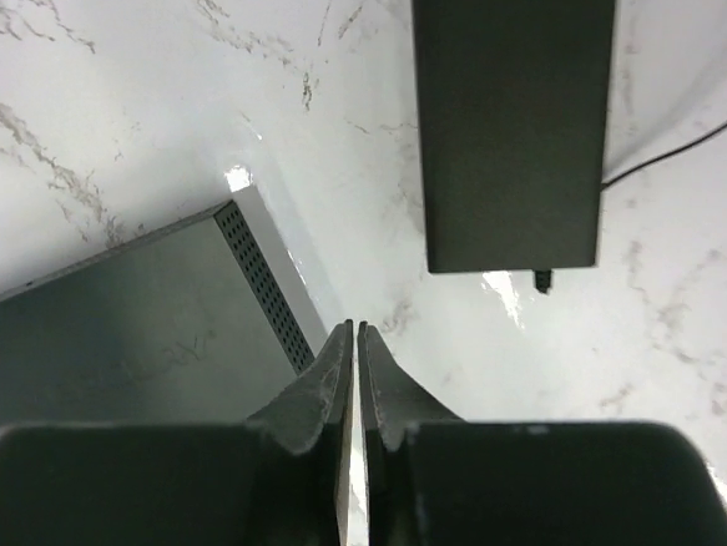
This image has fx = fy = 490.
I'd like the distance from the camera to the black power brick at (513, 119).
Approx. 149mm

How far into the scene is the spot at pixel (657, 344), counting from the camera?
Approx. 215mm

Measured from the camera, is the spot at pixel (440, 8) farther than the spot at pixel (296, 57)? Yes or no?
No

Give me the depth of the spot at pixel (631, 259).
Approx. 201mm

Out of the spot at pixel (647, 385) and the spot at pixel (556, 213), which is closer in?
The spot at pixel (556, 213)

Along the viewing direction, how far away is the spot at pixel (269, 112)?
Approx. 190mm

